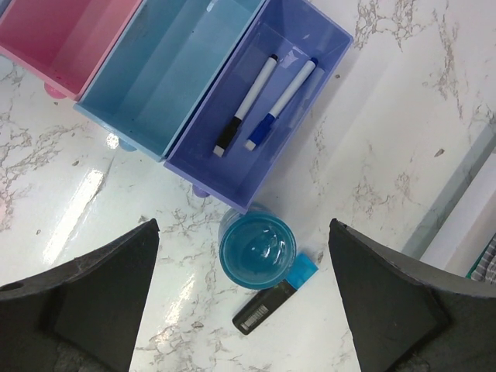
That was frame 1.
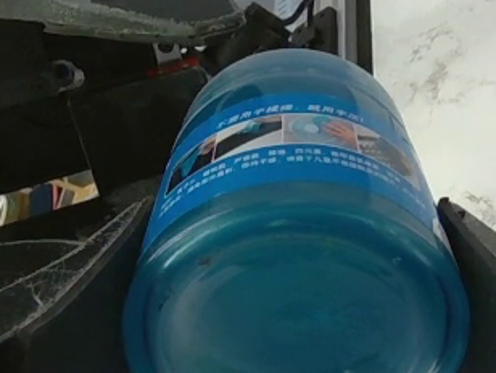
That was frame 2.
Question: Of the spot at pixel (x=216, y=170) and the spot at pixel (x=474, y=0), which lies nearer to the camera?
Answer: the spot at pixel (x=216, y=170)

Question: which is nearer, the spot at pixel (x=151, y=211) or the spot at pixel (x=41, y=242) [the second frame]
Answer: the spot at pixel (x=151, y=211)

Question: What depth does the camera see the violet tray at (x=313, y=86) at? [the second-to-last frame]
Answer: approx. 10.7 inches

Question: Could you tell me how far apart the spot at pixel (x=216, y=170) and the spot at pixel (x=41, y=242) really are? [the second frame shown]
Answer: approx. 4.8 inches

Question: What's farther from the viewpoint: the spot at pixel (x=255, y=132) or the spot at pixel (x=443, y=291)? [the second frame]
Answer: the spot at pixel (x=255, y=132)

